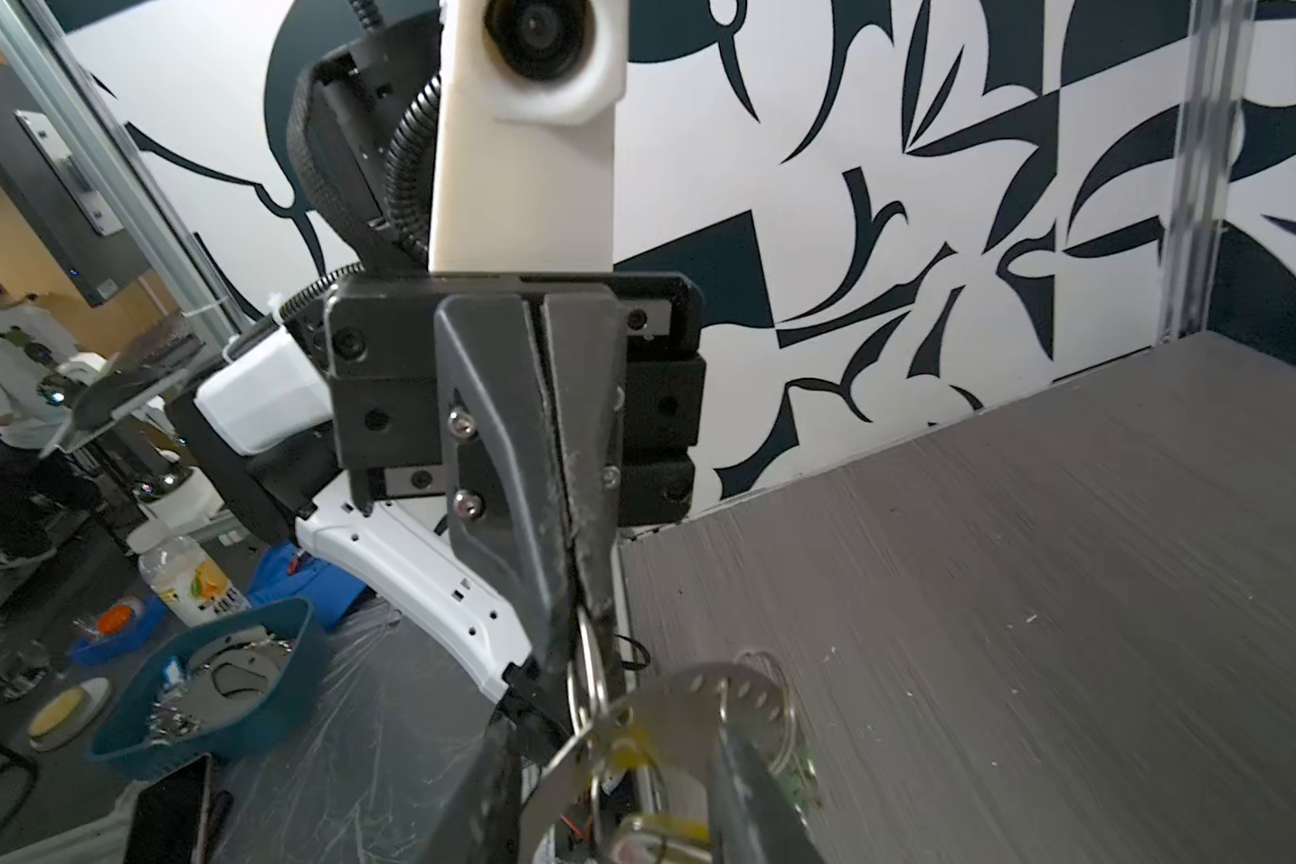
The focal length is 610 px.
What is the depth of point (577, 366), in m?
0.13
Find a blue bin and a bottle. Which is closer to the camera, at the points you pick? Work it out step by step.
Blue bin: pixel (262, 726), depth ≈ 64.3 cm
Bottle: pixel (178, 568), depth ≈ 74.9 cm
Comparison: 64.3 < 74.9
Answer: blue bin
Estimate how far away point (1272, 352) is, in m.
0.66
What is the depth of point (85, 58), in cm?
52.2
